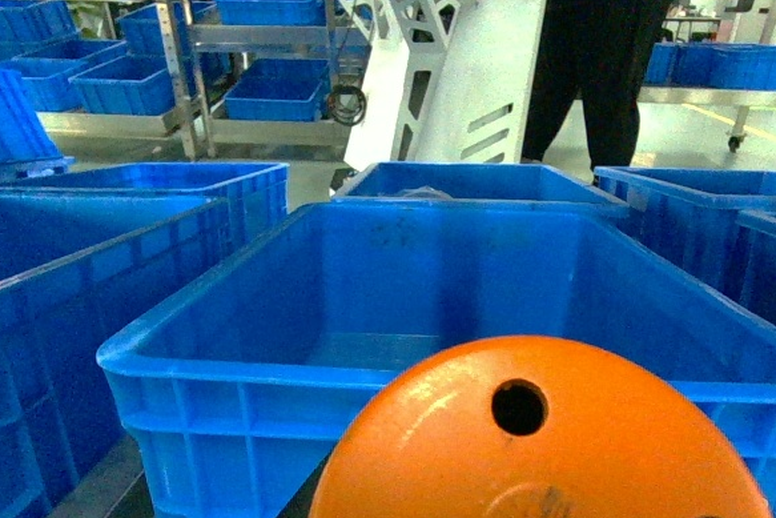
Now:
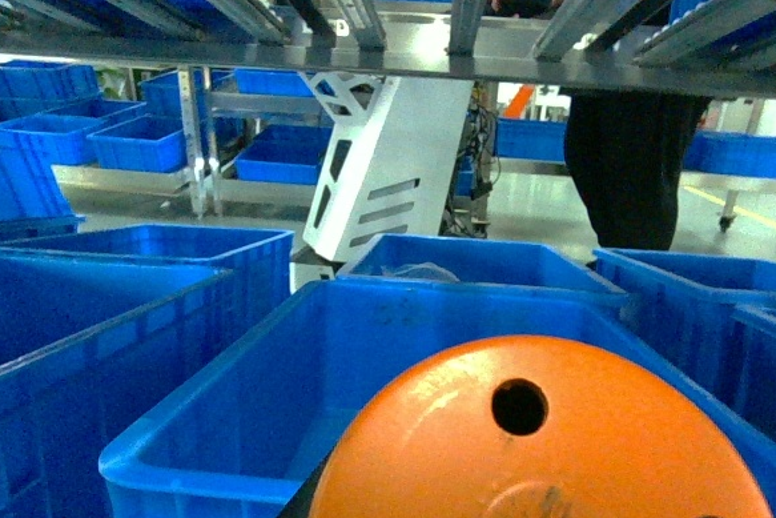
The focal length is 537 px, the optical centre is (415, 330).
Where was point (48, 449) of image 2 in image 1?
[54, 367]
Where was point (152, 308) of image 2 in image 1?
[146, 232]
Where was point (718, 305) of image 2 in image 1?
[721, 211]
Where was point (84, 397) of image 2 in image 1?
[84, 318]
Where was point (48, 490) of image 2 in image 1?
[59, 406]
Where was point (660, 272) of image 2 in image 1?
[663, 184]
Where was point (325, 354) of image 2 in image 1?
[324, 279]
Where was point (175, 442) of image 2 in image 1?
[173, 343]
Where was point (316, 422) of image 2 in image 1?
[319, 346]
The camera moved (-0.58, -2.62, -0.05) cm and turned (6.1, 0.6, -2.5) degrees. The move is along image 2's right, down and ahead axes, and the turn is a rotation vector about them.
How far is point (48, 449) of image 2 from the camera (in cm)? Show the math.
Same point in image 1: (54, 367)
Lens distortion: small
Without the rotation = (54, 367) rotated by (-6.1, -0.6, 2.5) degrees = (39, 409)
Shift in y = 409 - 449 = -40 px
Pixels from centre = 409 - 330 = 79 px
Depth = (focal length * move down - pixels from centre * move ahead) / shift = (537 * (-2.62) - 79 * (-0.05)) / (-40) = (-1406.94 - (-3.95)) / (-40) = -1402.99 / (-40) = 35.1 cm
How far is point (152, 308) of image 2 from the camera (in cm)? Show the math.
Same point in image 1: (146, 232)
Lens distortion: small
Without the rotation = (146, 232) rotated by (-6.1, -0.6, 2.5) degrees = (146, 278)
Shift in y = 278 - 308 = -30 px
Pixels from centre = 278 - 330 = -52 px
Depth = (focal length * move down - pixels from centre * move ahead) / shift = (537 * (-2.62) - (-52) * (-0.05)) / (-30) = (-1406.94 - 2.6) / (-30) = -1409.54 / (-30) = 47.0 cm
